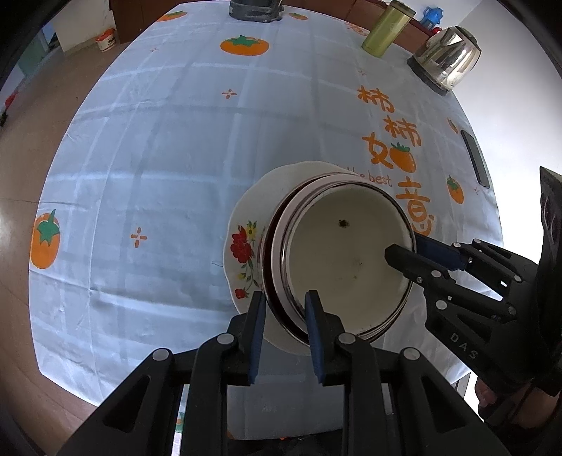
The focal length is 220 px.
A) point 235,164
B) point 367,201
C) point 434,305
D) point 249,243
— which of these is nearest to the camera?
point 434,305

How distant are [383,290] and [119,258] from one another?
0.847 ft

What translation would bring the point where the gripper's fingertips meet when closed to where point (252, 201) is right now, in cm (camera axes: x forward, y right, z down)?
(4.9, -2.6, -6.9)

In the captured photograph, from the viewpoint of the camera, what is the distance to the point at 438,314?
90 mm

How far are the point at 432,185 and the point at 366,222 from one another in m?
0.23

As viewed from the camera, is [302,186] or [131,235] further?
[131,235]

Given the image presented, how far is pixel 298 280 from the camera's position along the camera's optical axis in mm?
165

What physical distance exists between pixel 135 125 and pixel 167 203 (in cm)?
13.7

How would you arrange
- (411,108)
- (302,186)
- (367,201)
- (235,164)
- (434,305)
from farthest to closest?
(411,108)
(235,164)
(367,201)
(302,186)
(434,305)

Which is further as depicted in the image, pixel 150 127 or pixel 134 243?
pixel 150 127

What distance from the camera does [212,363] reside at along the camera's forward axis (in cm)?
6.3

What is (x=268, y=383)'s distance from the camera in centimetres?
19.3

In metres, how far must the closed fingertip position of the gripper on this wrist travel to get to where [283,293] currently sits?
0.01

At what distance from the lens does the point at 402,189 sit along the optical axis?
0.27m

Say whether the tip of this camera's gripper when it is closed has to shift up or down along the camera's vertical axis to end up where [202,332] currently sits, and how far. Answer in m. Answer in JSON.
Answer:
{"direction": "down", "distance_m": 0.055}

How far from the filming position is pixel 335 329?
0.09 m

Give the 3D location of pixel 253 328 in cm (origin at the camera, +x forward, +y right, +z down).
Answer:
(8.7, -1.3, 3.7)

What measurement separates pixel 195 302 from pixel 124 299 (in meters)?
0.08

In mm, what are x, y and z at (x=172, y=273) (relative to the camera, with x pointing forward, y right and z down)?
(192, -109, 32)

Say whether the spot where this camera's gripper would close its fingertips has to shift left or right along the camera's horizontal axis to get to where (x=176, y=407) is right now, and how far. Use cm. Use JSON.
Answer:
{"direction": "left", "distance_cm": 3.9}

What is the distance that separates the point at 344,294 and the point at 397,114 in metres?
0.35

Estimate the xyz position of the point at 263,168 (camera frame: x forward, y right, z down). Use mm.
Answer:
(231, -22, -82)

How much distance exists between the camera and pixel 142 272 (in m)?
0.18

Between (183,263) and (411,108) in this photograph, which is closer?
(183,263)

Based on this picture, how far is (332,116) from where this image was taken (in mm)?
268

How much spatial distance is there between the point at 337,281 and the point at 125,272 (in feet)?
0.69

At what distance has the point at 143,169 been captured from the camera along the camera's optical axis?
201 mm
